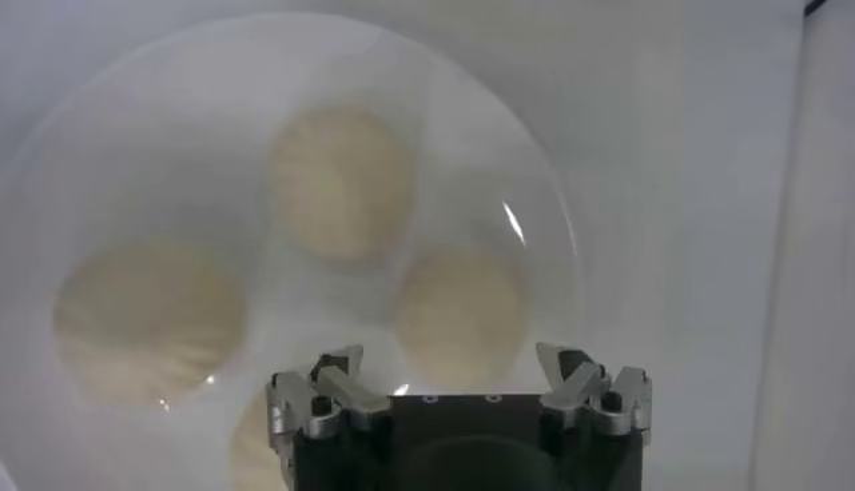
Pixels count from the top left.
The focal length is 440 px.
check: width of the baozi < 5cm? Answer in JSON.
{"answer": false}
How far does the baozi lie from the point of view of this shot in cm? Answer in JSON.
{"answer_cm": 25.2}
